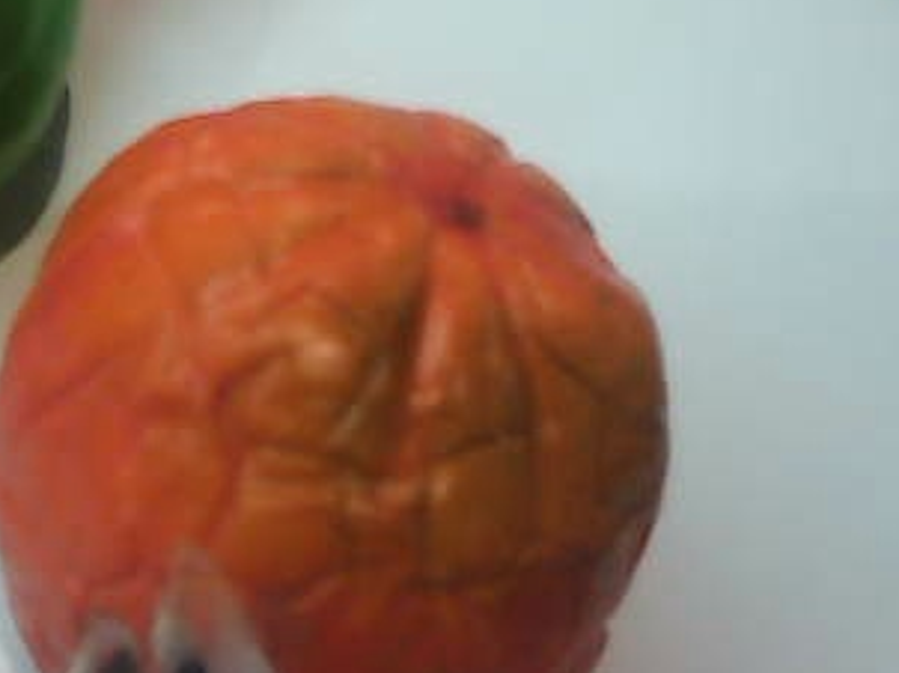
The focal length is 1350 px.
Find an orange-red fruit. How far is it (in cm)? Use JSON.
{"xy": [325, 346], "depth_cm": 11.3}
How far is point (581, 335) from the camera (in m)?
0.122
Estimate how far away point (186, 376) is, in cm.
11.6
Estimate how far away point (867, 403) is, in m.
0.203
